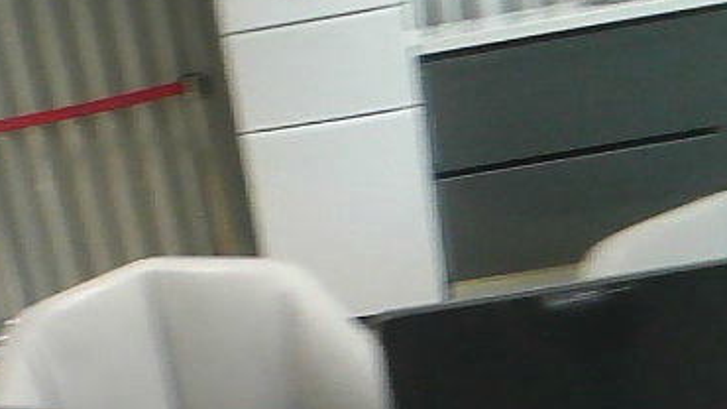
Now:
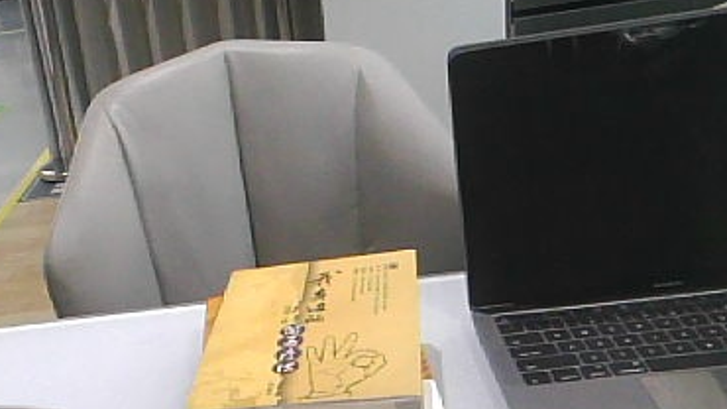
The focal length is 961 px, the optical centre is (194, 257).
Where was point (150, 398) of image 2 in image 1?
out of view
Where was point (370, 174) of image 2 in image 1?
[305, 397]
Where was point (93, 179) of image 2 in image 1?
out of view
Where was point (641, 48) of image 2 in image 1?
[571, 313]
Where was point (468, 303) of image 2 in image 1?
out of view
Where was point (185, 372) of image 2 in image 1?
out of view
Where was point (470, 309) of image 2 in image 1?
out of view
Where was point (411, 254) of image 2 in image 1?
out of view
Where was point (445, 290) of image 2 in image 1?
out of view
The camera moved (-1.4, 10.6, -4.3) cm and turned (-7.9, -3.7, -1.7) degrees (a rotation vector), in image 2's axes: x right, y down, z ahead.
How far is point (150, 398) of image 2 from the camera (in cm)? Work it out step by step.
In image 1: out of view, so can't triangulate
Estimated depth ≈ 73.5 cm
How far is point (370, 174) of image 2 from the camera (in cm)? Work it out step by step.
In image 1: (305, 397)
Lens distortion: small
Corrected for the turn = (305, 397) rotated by (7.9, 3.7, 1.7) degrees = (365, 268)
Parallax in y = 268 − 174 = 94 px
Pixels from centre = 268 − 257 = 11 px
Depth = (focal length × move down − pixels from centre × move ahead) / parallax = (961 × 10.6 − 11 × (-4.3)) / 94 = (10186.6 − (-47.3)) / 94 = 10233.9 / 94 = 108.9 cm
